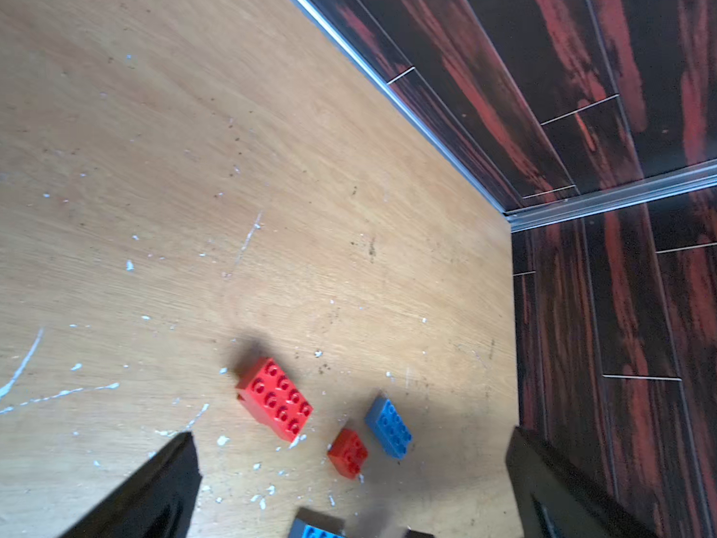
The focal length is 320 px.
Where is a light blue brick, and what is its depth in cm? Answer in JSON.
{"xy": [384, 422], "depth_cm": 38.1}
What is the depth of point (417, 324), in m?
0.496
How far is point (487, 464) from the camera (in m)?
0.574
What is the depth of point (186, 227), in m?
0.280
